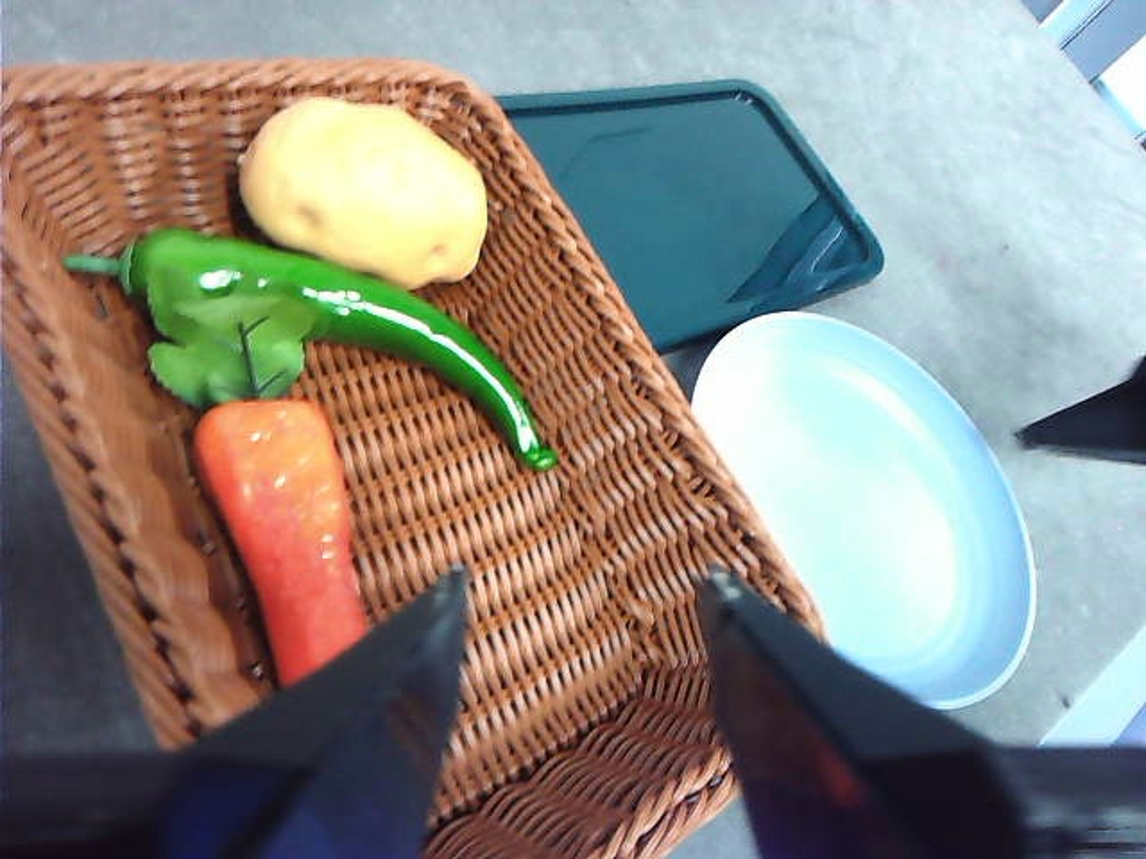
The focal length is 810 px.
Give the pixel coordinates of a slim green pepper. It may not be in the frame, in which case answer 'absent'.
360,321

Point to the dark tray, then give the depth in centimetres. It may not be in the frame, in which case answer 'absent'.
690,199, 47 centimeters

